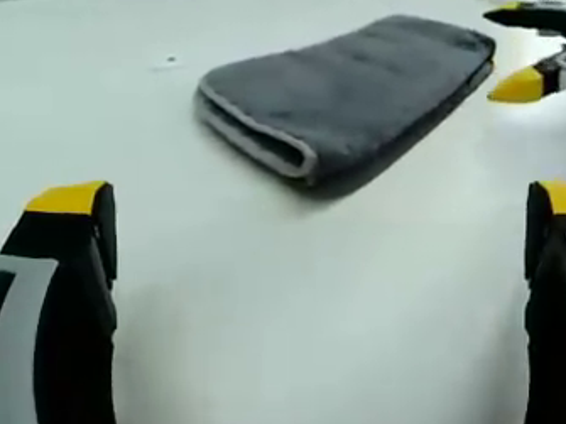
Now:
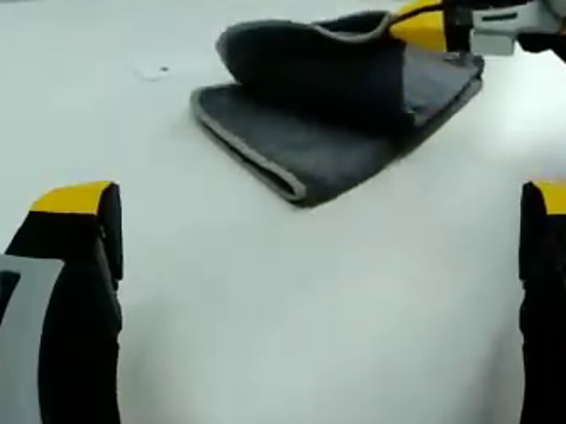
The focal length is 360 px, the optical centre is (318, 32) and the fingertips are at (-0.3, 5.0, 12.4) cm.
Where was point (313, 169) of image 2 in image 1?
[321, 156]
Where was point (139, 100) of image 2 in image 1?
[146, 93]
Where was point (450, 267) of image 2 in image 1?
[459, 257]
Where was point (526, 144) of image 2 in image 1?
[537, 131]
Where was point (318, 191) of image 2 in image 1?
[326, 178]
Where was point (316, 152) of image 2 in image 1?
[325, 140]
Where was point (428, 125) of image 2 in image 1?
[439, 110]
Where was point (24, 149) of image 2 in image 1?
[29, 145]
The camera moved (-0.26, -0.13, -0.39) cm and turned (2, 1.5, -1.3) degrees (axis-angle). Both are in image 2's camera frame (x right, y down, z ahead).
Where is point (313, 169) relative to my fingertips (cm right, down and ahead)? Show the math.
In image 1: (321, 156)
Lens distortion: small
With the camera's turn undone = (321, 156) rotated by (-2, -1.5, 1.3) degrees = (309, 170)
Parallax in x = 309 - 313 = -4 px, too small to triangulate
Estimated depth ~ 22.4 cm
Right of the camera ~ -0.3 cm
Down from the camera ~ 9.0 cm
Offset = (right, down, depth) - fingertips = (-0.3, 9.0, 22.4) - (-0.3, 5.0, 12.4) = (0.0, 4.0, 10.0) cm
Between the fingers? no
